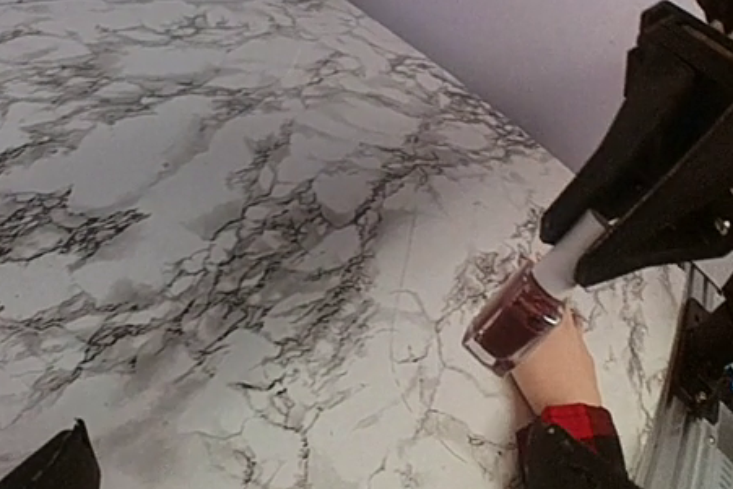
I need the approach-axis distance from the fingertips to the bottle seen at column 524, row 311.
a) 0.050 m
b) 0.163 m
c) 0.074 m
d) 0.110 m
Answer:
c)
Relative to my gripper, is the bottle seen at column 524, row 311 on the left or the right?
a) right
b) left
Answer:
a)
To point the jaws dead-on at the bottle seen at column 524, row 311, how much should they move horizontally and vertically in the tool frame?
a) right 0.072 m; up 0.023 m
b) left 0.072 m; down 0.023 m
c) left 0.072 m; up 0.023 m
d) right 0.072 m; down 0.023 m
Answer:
d)
